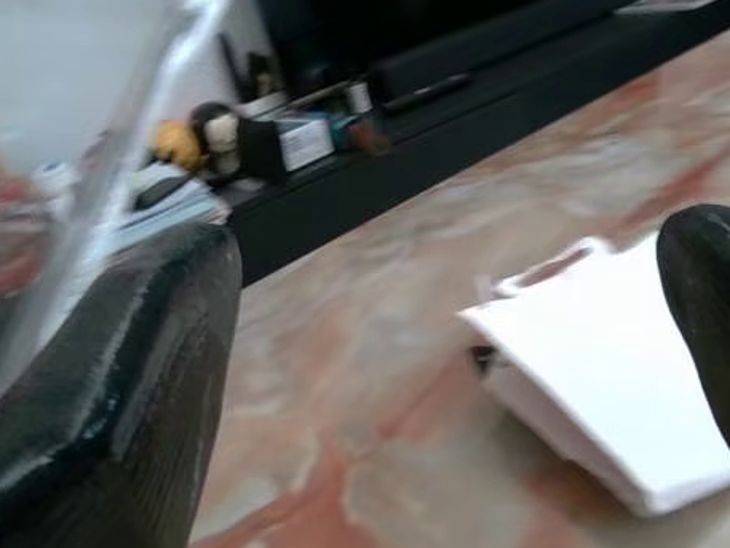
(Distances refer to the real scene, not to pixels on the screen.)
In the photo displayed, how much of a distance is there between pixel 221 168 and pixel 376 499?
3.300 ft

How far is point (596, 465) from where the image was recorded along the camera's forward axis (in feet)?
0.599

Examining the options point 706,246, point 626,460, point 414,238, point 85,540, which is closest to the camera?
point 85,540

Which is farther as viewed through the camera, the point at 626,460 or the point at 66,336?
the point at 626,460

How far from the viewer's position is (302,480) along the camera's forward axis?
0.242 meters

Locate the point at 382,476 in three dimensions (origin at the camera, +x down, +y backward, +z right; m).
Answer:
(0.074, -0.231, 0.006)

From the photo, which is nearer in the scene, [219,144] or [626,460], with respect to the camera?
[626,460]

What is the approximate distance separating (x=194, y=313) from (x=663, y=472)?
141 mm

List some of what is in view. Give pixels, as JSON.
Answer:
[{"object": "white packet", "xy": [614, 379]}]

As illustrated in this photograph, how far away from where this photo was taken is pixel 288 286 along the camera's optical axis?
1.273 feet

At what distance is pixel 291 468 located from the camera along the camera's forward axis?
0.816 ft

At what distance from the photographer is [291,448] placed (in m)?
0.259

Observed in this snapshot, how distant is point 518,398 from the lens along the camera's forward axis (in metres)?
0.215

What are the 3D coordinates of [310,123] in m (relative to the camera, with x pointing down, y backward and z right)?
(-0.240, -1.031, -0.089)

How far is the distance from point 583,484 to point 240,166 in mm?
964

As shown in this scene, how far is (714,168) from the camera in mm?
354

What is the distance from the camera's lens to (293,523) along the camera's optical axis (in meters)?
0.225

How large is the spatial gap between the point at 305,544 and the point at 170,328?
0.558ft
